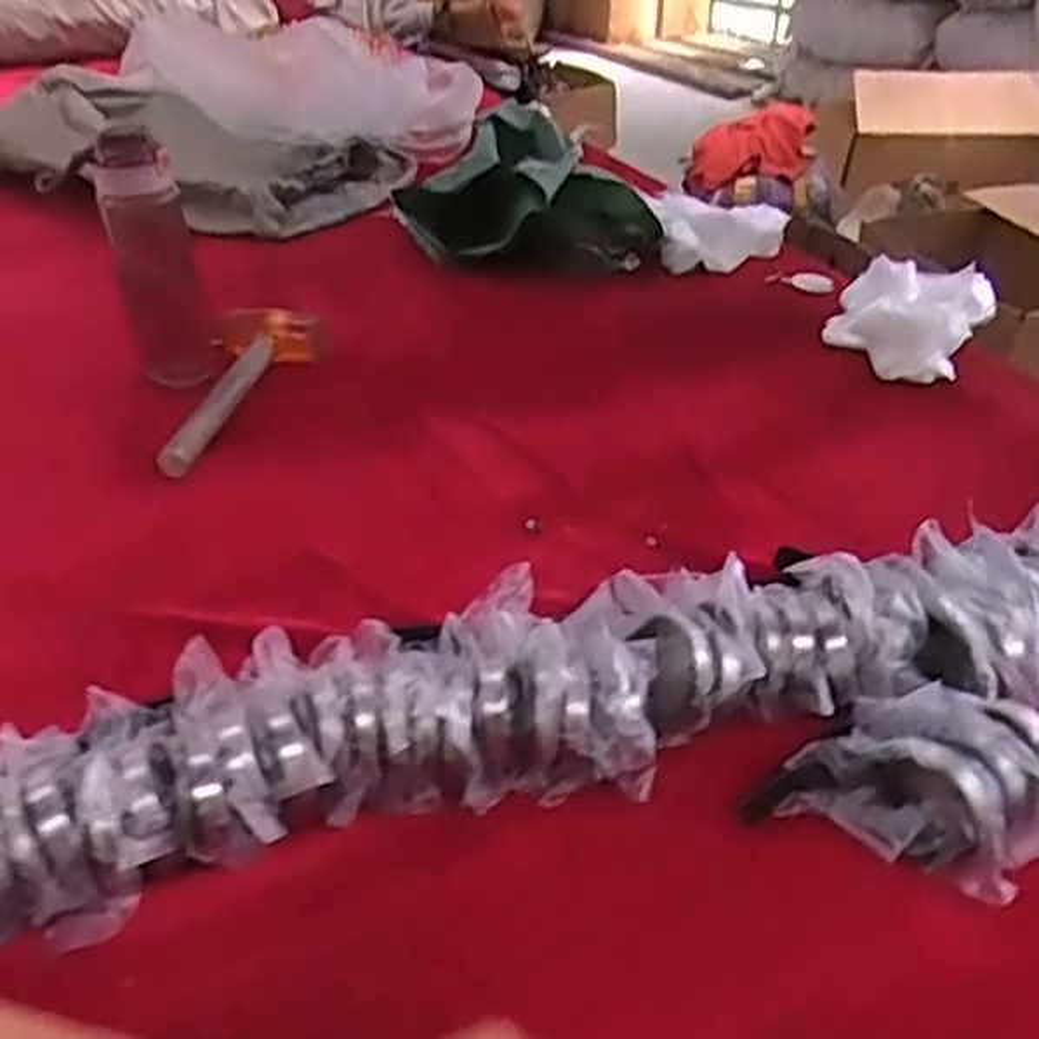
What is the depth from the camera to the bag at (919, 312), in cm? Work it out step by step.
Opposite edges: (827, 320), (991, 319)
True size parallel to the image plane ≈ 18.7 cm
Apparent size = √((991 − 827)² + (320 − 319)²) = 164 px
Focal length ≈ 1030 px
Depth = focal length × true size ÷ apparent size = 1030 × 18.7 ÷ 164 = 117.4 cm
